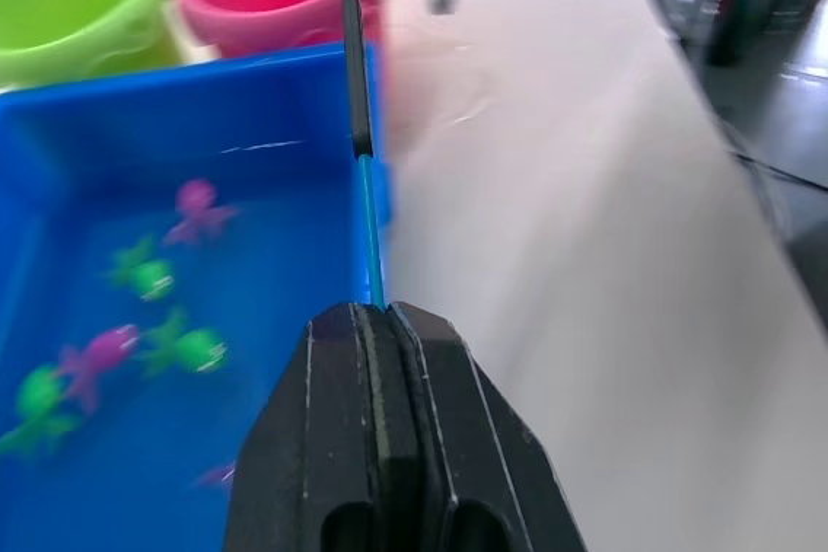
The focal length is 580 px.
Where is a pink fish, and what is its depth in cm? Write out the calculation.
Pixel: (110, 348)
Opposite edges: (67, 396), (112, 329)
Apparent span = √((112 - 67)² + (396 - 329)²) = 81 px
Physical span ≈ 3.2 cm
Distance = focal length · physical span / apparent span = 580 · 3.2 / 81 = 22.9 cm
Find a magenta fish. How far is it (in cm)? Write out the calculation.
Pixel: (197, 207)
Opposite edges: (166, 243), (214, 195)
Apparent span = √((214 - 166)² + (243 - 195)²) = 68 px
Physical span ≈ 3.5 cm
Distance = focal length · physical span / apparent span = 580 · 3.5 / 68 = 29.9 cm
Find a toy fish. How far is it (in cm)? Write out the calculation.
Pixel: (149, 276)
Opposite edges: (121, 285), (166, 261)
Apparent span = √((166 - 121)² + (285 - 261)²) = 51 px
Physical span ≈ 2.4 cm
Distance = focal length · physical span / apparent span = 580 · 2.4 / 51 = 27.3 cm
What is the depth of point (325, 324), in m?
0.076
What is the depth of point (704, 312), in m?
0.240
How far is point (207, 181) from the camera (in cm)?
30.0
